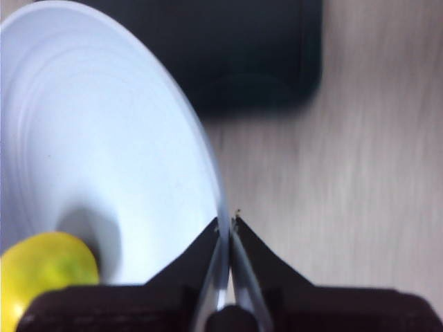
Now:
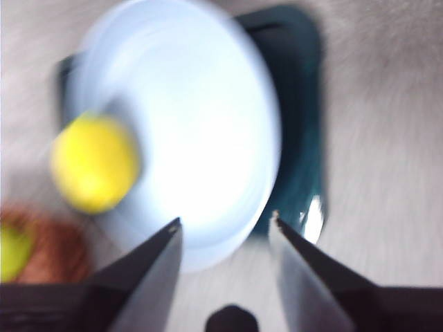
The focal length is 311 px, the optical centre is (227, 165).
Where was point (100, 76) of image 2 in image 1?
out of view
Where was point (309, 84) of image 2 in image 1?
out of view
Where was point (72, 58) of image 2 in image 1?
out of view
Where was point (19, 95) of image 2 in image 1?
out of view
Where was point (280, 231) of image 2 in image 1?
on the gripper
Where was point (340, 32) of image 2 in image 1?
out of view
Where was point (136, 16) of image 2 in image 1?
out of view
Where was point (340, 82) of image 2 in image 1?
out of view
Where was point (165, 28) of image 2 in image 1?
out of view
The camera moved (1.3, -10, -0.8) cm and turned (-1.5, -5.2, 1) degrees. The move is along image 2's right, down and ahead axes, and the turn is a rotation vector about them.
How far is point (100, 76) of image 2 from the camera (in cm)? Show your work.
In image 1: out of view, so can't triangulate
Depth by eye ~ 26.4 cm
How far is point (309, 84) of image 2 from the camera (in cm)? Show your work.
In image 1: out of view, so can't triangulate
Depth by eye ~ 19.4 cm
